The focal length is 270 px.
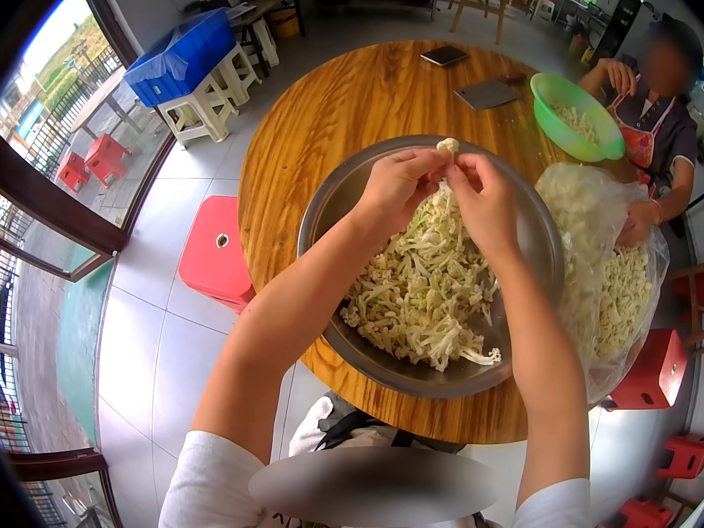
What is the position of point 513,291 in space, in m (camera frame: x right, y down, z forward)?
(0.162, 0.027, 0.236)

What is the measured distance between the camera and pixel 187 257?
4.063ft

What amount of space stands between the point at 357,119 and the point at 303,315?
1.481 feet

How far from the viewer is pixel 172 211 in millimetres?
1329

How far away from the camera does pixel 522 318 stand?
23.2 cm

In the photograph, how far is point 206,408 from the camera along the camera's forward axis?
20.1 centimetres

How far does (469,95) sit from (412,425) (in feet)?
2.38

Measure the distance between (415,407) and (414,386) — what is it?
117 mm

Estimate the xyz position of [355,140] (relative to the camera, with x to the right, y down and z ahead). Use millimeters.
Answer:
(3, -247, 503)

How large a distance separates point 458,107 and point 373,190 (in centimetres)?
44.5

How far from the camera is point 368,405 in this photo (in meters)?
0.36

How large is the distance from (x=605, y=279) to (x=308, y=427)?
64.2cm

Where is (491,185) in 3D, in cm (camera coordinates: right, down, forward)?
(13.9, -8.1, 23.9)

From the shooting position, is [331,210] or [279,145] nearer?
[331,210]

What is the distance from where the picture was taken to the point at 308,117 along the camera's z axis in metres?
0.54

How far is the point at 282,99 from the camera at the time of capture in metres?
0.57

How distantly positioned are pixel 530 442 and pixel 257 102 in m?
2.19

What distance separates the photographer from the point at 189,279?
3.863 feet

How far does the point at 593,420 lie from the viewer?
0.81m
